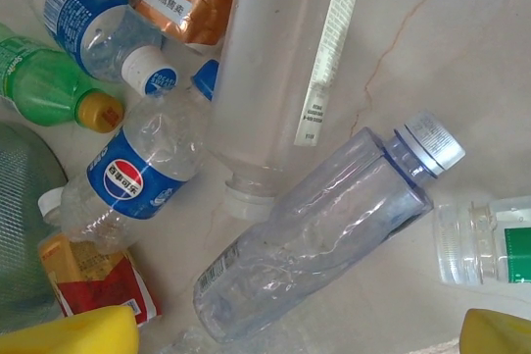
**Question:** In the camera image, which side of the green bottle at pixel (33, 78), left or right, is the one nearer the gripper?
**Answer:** Right

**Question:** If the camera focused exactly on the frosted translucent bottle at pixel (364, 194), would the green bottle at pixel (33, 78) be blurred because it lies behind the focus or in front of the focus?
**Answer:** Behind the focus

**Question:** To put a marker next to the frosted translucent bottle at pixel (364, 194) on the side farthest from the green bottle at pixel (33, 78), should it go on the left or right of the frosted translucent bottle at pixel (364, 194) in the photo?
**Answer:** Right

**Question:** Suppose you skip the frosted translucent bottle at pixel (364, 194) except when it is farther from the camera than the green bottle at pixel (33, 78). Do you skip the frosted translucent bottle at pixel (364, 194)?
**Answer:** Yes

